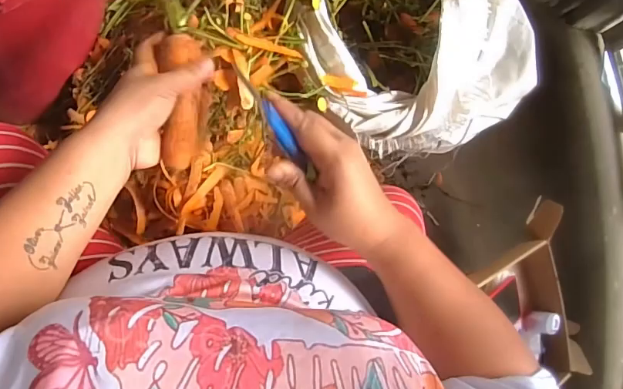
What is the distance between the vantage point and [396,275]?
403 millimetres

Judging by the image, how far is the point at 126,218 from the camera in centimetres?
77.5

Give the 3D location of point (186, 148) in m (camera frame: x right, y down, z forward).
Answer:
(-0.110, -0.041, 0.405)

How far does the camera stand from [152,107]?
0.38m

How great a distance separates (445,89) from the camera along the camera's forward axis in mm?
704

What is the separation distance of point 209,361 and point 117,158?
0.20 m

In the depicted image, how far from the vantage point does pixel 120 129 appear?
1.180 ft

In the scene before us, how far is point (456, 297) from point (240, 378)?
22.6 cm

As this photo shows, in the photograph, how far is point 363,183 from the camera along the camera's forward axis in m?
0.39

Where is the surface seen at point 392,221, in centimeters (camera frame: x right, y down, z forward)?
(7.0, 2.3, 40.2)

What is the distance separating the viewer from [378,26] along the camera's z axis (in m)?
0.78

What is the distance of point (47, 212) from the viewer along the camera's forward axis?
321 mm

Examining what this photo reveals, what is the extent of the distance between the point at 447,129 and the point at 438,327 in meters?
0.41

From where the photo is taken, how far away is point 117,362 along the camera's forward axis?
228 millimetres

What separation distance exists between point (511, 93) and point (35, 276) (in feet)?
2.47

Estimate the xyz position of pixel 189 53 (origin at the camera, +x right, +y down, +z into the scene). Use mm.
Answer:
(-109, -132, 417)
